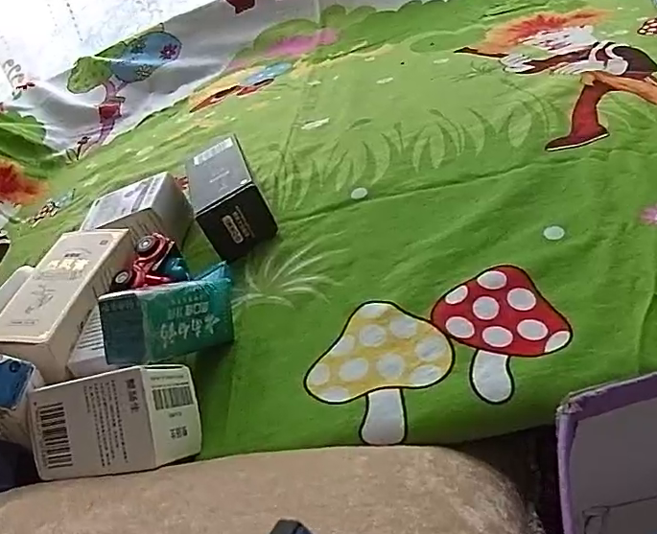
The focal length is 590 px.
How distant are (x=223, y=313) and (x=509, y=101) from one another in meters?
0.24

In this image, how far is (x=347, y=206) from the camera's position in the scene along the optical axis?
0.35 metres

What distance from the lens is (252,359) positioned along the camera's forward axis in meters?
0.28

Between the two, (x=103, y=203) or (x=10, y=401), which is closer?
(x=10, y=401)

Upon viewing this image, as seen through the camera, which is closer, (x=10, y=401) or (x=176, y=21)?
(x=10, y=401)

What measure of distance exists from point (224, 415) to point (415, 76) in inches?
12.79

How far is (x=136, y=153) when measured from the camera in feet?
1.86

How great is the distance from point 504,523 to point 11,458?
0.24 metres

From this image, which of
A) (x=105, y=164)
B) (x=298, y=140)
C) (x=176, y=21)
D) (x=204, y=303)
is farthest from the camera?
(x=176, y=21)

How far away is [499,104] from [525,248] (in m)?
0.16

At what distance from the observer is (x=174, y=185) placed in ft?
1.28

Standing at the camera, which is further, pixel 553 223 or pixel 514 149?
pixel 514 149

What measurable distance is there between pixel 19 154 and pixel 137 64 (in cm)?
18.5

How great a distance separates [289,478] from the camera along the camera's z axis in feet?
0.61

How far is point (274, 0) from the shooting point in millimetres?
689

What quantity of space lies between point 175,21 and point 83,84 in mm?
146

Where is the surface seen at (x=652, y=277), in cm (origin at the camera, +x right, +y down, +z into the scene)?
(13.7, 0.1, 22.6)

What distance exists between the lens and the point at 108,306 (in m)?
0.24

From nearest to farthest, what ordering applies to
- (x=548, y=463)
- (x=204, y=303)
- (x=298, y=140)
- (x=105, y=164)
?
1. (x=548, y=463)
2. (x=204, y=303)
3. (x=298, y=140)
4. (x=105, y=164)

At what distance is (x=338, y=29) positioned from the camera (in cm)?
63.4

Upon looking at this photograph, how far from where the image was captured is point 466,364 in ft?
0.76

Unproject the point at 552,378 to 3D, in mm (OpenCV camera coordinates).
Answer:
(85, 42, 211)

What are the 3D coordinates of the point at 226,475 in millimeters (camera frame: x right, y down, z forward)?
(-38, 71, 198)
